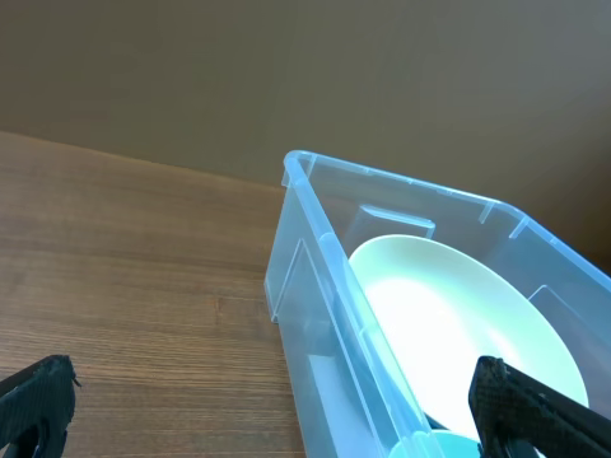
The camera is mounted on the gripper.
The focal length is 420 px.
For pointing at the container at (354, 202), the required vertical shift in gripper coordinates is down.
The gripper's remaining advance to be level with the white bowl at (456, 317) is 0.236m.
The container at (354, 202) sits 0.334m from the gripper's fingertips.
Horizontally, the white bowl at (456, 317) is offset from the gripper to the right.
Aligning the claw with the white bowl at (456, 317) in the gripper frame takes 0.169m to the right and 0.168m down.
